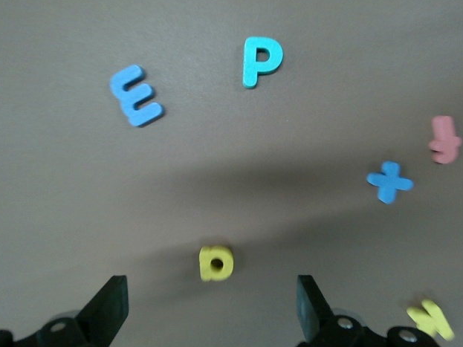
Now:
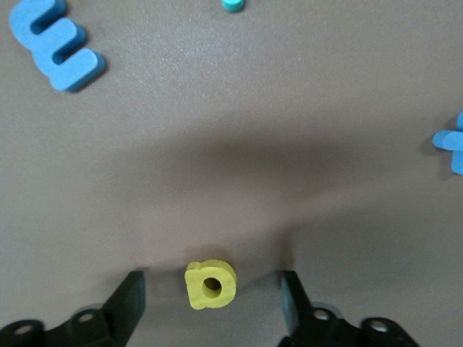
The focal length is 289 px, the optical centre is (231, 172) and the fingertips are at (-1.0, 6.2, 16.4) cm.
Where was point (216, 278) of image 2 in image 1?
[220, 258]
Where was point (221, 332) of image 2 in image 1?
[220, 299]
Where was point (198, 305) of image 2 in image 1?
[205, 277]
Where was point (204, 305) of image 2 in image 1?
[210, 277]
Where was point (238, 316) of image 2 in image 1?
[232, 287]
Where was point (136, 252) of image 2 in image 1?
[165, 237]
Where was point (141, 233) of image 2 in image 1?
[171, 224]
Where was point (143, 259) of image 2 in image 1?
[170, 242]
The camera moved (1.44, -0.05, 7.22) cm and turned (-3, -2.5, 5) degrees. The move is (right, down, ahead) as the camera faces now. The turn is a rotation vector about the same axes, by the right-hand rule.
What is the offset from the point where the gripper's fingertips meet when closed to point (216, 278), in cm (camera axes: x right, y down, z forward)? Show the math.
In image 1: (220, 258)
Lens distortion: small
Corrected for the turn = (220, 258) rotated by (3, 2.5, -5) degrees = (239, 242)
Parallax in y = 242 - 278 = -36 px
Pixels from centre = 242 - 172 = 70 px
Depth = (focal length * move down - pixels from centre * move ahead) / parallax = (289 * (-0.05) - 70 * 7.22) / (-36) = (-14.45 - 505.4) / (-36) = -519.85 / (-36) = 14.4 cm
Right of the camera = (x - centre x) * depth / focal length = (216 - 231) * 14.4 / 289 = -0.7 cm
Down from the camera = (y - centre y) * depth / focal length = (278 - 172) * 14.4 / 289 = 5.3 cm
From the fingertips = (right, down, depth) - fingertips = (-0.7, 5.3, 14.4) - (-1.0, 6.2, 16.4) = (0.3, -0.9, -2.0) cm
If I closed now, would that point be between the fingertips? maybe
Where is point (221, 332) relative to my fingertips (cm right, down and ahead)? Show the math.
In image 1: (220, 299)
Lens distortion: small
Corrected for the turn = (220, 299) rotated by (3, 2.5, -5) degrees = (243, 281)
Parallax in y = 281 - 332 = -51 px
Pixels from centre = 281 - 172 = 109 px
Depth = (focal length * move down - pixels from centre * move ahead) / parallax = (289 * (-0.05) - 109 * 7.22) / (-51) = (-14.45 - 786.98) / (-51) = -801.43 / (-51) = 15.7 cm
Right of the camera = (x - centre x) * depth / focal length = (221 - 231) * 15.7 / 289 = -0.5 cm
Down from the camera = (y - centre y) * depth / focal length = (332 - 172) * 15.7 / 289 = 8.7 cm
From the fingertips = (right, down, depth) - fingertips = (-0.5, 8.7, 15.7) - (-1.0, 6.2, 16.4) = (0.5, 2.5, -0.7) cm
If I closed now, would that point be between the fingertips? no
